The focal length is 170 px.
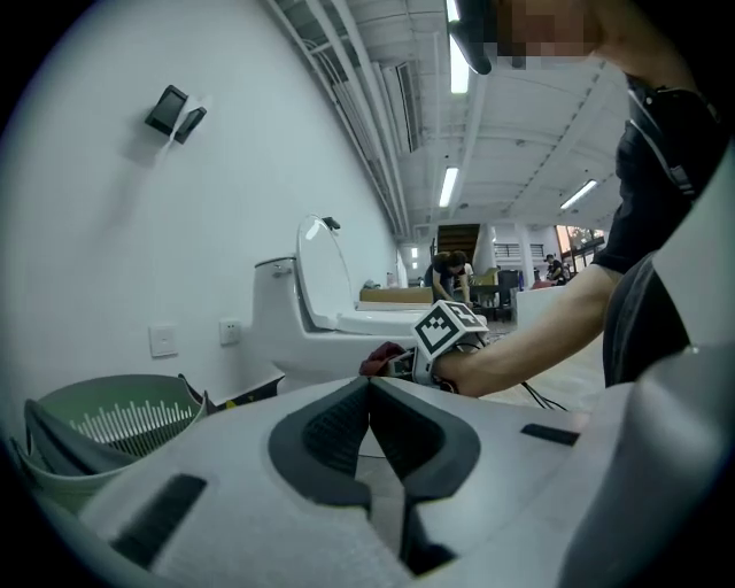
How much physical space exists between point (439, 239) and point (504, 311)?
268.6cm

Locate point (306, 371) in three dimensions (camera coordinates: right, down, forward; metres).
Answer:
(-0.172, 0.224, 0.448)

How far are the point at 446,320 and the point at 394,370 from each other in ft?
0.416

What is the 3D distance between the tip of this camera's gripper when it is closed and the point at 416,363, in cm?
15.0

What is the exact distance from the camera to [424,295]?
1.823 meters

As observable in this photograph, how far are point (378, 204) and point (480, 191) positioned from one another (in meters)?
2.362

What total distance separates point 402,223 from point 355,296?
3.150m

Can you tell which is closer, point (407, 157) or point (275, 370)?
point (275, 370)

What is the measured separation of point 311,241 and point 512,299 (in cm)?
484.6

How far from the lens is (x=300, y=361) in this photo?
43.8 cm

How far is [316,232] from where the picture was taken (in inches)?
24.89

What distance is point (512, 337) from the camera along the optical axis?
0.601 feet

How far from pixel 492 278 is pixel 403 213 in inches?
105.97

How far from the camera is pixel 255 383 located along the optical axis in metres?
0.645

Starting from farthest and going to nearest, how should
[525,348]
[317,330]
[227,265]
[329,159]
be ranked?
[329,159] > [227,265] > [317,330] > [525,348]

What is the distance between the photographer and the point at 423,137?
6.629 ft

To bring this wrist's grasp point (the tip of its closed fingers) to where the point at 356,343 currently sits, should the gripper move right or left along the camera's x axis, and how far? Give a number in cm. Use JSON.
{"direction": "left", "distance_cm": 3.4}

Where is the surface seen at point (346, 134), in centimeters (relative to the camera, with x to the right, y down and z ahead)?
(-26.3, -193.9, 172.0)

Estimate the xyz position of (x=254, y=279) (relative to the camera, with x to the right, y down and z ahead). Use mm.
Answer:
(-364, -38, 505)

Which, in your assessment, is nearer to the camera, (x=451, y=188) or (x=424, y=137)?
(x=424, y=137)

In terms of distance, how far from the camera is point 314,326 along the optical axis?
1.595 ft

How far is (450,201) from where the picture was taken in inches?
136.00

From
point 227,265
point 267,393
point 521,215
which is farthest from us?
point 521,215

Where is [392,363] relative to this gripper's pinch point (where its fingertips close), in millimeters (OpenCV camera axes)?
(35, 73, 182)

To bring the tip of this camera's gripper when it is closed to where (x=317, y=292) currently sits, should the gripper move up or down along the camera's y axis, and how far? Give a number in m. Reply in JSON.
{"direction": "up", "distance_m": 0.051}

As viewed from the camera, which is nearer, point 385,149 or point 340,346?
point 340,346

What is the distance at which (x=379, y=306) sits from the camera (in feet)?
4.346
